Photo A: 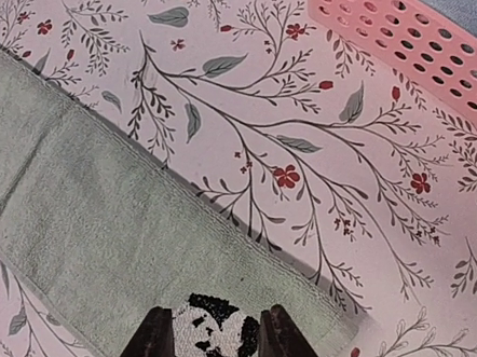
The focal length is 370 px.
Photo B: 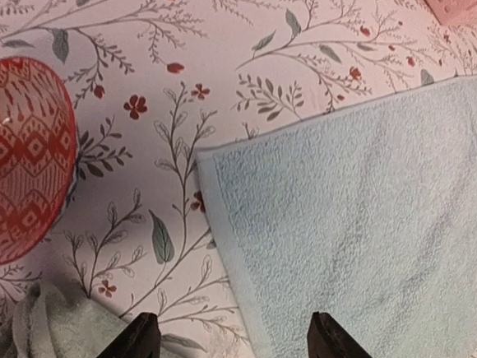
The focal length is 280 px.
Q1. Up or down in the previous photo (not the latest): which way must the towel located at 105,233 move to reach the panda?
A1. down

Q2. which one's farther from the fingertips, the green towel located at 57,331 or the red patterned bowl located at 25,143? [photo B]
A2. red patterned bowl

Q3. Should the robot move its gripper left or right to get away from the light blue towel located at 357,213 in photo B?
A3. left

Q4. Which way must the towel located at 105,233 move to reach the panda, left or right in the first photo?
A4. right

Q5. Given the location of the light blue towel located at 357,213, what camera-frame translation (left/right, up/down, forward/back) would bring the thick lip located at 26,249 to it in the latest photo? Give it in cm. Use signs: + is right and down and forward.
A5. +19.7, -1.2, +8.0

